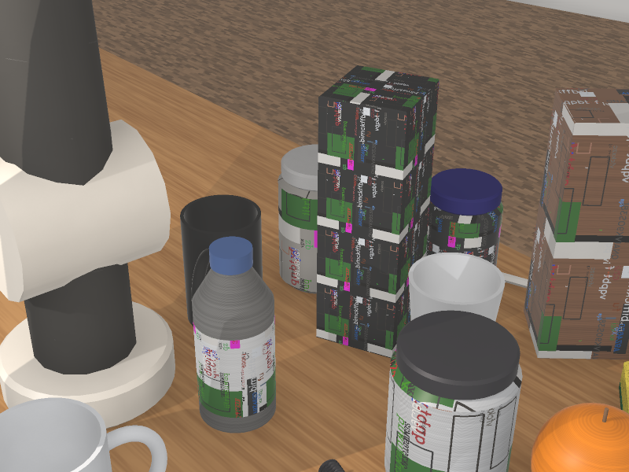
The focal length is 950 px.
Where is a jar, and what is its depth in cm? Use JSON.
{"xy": [452, 395], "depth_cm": 58.5}
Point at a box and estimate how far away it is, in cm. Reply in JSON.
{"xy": [372, 203], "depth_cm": 71.6}
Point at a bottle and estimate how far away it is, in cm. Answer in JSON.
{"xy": [234, 341], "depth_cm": 65.8}
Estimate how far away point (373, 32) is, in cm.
374.7
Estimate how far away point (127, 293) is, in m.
0.707
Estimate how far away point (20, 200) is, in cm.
61.1
